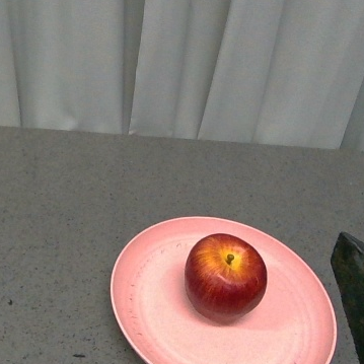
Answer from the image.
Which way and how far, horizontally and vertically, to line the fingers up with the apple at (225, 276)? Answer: right by 0.085 metres, then down by 0.206 metres
